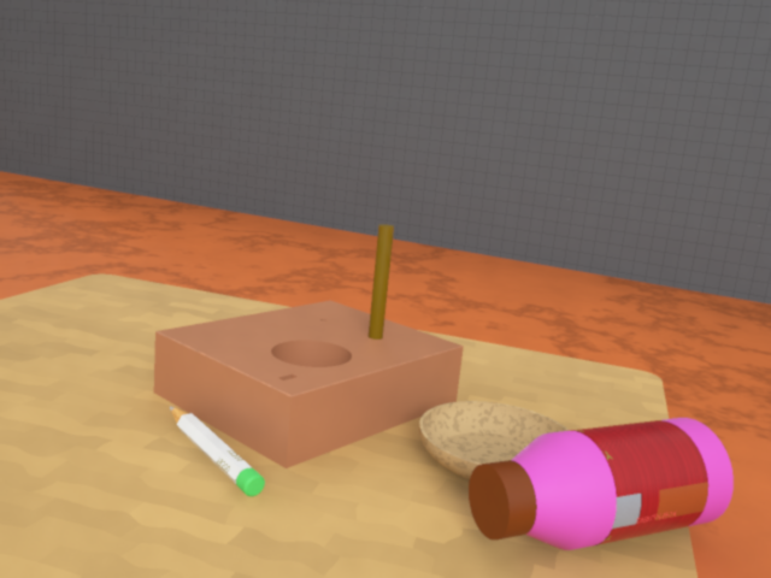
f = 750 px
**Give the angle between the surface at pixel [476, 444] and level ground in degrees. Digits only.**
0

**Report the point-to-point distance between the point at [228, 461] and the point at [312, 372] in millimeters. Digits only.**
65

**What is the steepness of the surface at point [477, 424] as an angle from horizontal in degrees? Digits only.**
41

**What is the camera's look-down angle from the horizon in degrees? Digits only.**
14

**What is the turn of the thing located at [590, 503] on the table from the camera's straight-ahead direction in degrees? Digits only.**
64

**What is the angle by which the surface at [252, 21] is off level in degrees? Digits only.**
90

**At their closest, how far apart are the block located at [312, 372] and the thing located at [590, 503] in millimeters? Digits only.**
90

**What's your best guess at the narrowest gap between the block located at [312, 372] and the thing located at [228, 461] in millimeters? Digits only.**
9

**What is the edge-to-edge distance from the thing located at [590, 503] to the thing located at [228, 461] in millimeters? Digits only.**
91

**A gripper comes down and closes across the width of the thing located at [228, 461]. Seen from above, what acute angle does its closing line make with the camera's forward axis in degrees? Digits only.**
52

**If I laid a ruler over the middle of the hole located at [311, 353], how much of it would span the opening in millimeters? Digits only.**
45

